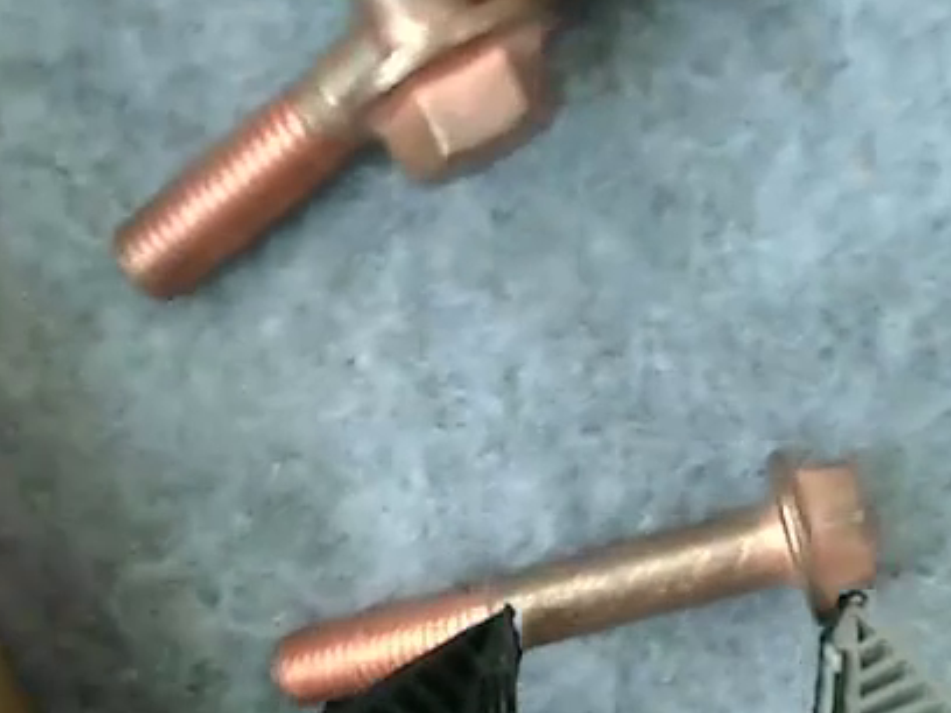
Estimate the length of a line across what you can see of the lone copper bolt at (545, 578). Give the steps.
True size ≈ 6.6 cm
Opposite edges: (348, 615), (873, 519)
Size in pixels = √((873 - 348)² + (615 - 519)²) = 534 px
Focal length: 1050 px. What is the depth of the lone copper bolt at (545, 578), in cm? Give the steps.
Depth = focal length · true size / size in pixels = 1050 · 6.6 / 534 = 13.0 cm
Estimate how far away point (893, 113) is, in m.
0.114
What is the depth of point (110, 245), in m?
0.116
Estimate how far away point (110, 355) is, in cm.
12.1
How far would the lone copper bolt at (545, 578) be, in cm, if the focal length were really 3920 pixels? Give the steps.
Depth = focal length · true size / size in pixels = 3920 · 6.6 / 534 = 48.4 cm
